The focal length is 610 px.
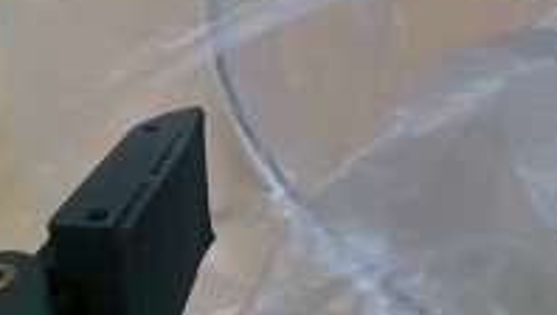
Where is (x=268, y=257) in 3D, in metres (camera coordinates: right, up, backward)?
(-0.003, -0.039, -0.244)

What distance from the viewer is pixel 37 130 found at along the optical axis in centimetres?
28.5

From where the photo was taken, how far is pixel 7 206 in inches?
10.29

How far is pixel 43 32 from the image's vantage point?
315mm

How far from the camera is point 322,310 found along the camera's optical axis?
229mm

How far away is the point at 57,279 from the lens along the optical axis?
2.89 inches

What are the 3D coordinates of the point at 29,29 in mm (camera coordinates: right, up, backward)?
(-124, 65, -316)

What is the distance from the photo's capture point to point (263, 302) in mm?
234

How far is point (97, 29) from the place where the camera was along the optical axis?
31.4 centimetres

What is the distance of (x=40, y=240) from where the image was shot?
25.4cm

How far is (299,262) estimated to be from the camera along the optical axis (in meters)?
0.237

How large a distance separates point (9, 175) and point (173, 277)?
0.674 feet

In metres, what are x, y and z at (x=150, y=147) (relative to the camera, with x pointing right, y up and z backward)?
(-0.018, 0.002, -0.091)
